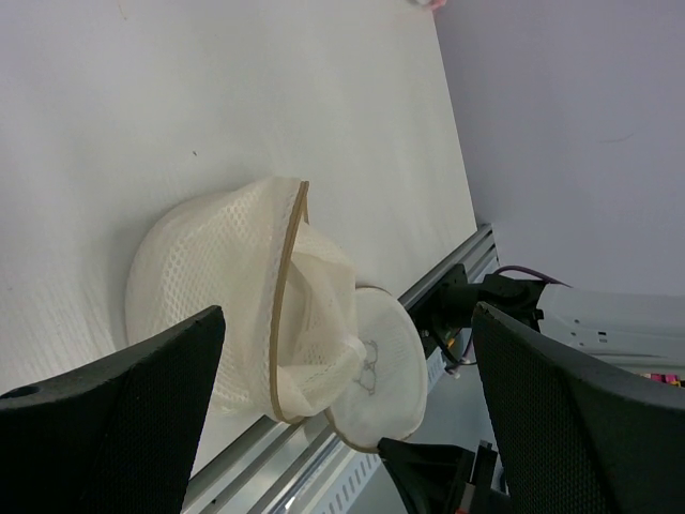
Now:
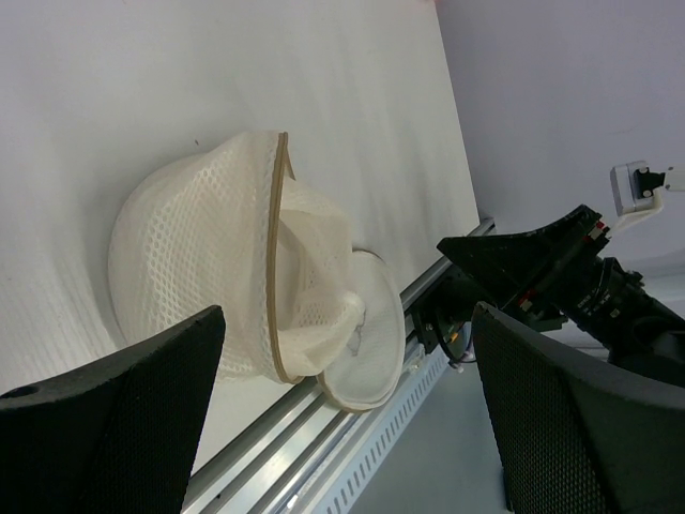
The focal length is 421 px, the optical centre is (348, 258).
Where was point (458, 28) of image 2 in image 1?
[456, 36]
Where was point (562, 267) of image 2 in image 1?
moved
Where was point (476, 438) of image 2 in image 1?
[473, 443]
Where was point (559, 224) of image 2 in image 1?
moved
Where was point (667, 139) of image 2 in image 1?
[662, 147]
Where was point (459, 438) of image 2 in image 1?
[456, 443]
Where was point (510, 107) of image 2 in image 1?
[507, 114]
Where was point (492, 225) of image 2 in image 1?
[490, 231]
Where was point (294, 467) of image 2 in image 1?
[291, 471]
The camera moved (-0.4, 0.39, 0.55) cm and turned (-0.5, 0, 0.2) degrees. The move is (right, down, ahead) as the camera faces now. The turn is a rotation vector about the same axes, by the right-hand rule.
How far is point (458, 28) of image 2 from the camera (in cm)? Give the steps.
In image 1: (456, 36)
Lens distortion: small
Without the rotation = (456, 36) rotated by (0.5, 0, -0.2) degrees = (456, 31)
Parallax in y = 31 - 28 = 3 px, too small to triangulate
Depth by eye ≈ 74.3 cm
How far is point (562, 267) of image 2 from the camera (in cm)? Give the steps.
In image 1: it moved, so can't triangulate
Depth by eye ≈ 33.4 cm
